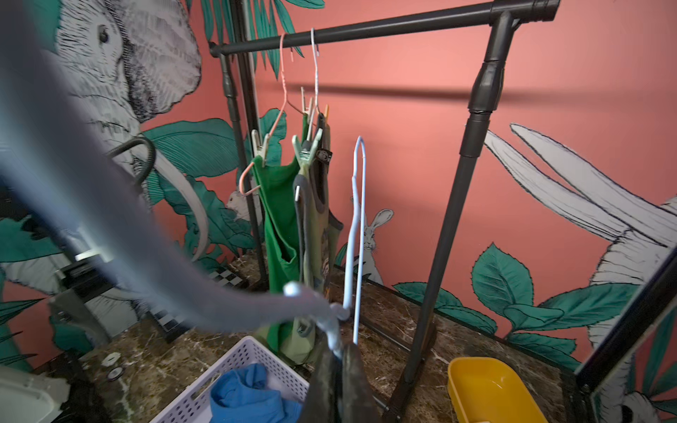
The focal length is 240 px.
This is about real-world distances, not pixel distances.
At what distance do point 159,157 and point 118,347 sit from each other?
523 millimetres

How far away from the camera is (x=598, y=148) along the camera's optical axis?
1.573ft

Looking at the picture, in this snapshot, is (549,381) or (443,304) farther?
(443,304)

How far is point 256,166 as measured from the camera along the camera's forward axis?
0.378 meters

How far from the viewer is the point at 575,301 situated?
57.7cm

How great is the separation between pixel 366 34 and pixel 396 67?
0.336 meters

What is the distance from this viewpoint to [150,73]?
0.657 meters

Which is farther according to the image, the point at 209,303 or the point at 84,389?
the point at 84,389

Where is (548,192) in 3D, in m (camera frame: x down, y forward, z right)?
(-0.054, 0.544, 0.489)

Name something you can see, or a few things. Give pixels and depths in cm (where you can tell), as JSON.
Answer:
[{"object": "black metal rail", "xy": [366, 31], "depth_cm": 34.8}, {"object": "pale blue wire hanger", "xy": [360, 219]}]

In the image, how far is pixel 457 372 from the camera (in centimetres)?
58.4

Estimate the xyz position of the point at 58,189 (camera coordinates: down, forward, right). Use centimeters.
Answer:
(-0.4, 3.2, -3.7)

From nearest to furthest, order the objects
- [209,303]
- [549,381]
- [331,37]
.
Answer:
[209,303] < [331,37] < [549,381]

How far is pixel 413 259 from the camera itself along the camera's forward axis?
32.05 inches

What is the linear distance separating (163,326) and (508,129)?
104.7cm

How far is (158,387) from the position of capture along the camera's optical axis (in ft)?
1.910

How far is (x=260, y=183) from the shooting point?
15.56 inches

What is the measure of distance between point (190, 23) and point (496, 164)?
0.937m
